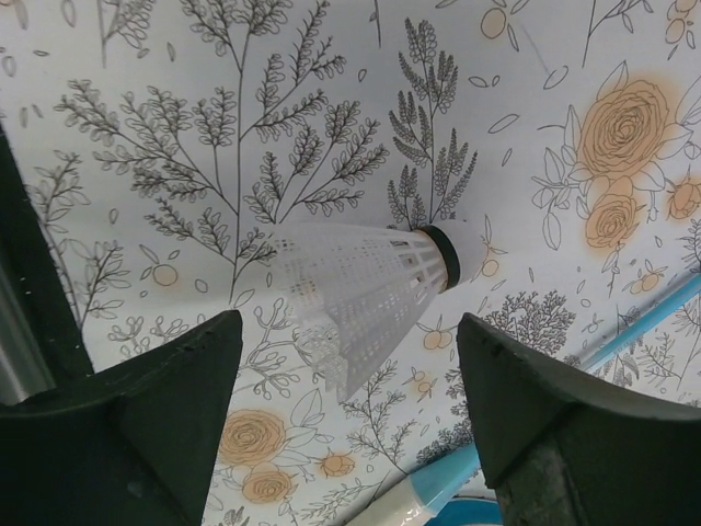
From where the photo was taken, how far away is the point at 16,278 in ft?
0.503

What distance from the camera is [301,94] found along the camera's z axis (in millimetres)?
143

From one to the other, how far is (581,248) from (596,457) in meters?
0.160

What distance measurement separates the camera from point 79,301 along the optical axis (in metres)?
0.159

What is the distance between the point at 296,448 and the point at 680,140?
231 millimetres

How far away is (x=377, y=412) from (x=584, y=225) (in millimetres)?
136

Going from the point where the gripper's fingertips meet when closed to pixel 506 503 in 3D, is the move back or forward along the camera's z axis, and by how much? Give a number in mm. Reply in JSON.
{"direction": "back", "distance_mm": 50}

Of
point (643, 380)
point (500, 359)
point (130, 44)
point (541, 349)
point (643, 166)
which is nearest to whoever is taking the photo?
point (500, 359)

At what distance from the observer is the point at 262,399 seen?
0.201 m

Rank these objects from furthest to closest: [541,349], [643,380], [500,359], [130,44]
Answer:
[643,380] → [541,349] → [130,44] → [500,359]

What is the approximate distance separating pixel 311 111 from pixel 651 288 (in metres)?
0.200

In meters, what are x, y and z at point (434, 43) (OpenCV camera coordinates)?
(0.028, -0.076, 0.145)

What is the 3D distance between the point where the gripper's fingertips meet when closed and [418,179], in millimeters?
63

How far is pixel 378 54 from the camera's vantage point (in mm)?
142

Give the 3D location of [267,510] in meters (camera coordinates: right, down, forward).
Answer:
(-0.048, 0.137, 0.239)

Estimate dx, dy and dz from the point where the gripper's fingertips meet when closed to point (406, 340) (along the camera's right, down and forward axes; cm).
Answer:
(2.8, 1.5, 5.4)

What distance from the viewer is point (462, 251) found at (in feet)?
0.531

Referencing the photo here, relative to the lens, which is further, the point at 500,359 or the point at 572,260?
the point at 572,260

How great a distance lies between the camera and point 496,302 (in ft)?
0.671

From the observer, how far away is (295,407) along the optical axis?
20.7 centimetres

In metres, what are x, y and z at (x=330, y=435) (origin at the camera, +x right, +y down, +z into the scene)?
(-0.011, 0.088, 0.222)

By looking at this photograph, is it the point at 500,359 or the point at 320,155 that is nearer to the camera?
the point at 500,359

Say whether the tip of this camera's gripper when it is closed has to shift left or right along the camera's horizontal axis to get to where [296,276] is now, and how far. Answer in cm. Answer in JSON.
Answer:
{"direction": "left", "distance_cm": 2.1}

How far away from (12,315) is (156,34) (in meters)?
0.118

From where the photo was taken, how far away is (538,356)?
103 millimetres

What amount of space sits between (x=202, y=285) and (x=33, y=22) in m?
0.095

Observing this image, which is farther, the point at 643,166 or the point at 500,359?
the point at 643,166
